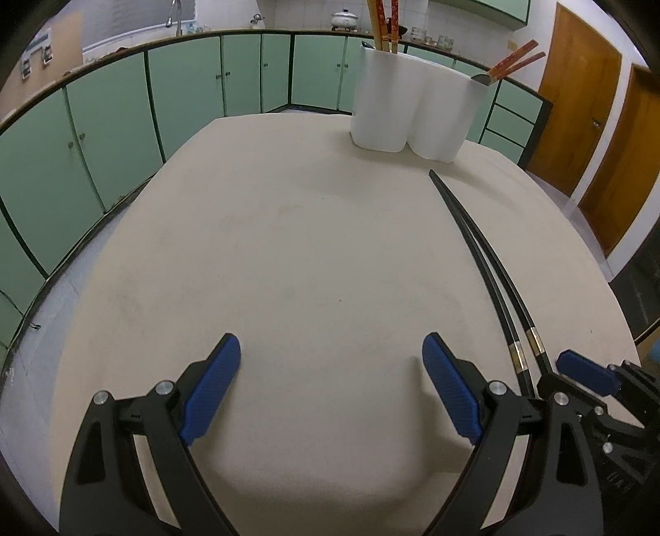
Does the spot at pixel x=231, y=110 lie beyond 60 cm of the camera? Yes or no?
Yes.

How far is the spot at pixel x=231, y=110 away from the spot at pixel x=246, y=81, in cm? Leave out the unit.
26.2

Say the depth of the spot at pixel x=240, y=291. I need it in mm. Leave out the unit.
139

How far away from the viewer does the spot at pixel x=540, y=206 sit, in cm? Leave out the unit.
26.4

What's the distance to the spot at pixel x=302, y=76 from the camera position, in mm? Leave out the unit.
1761

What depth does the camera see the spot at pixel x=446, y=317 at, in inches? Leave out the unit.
5.5

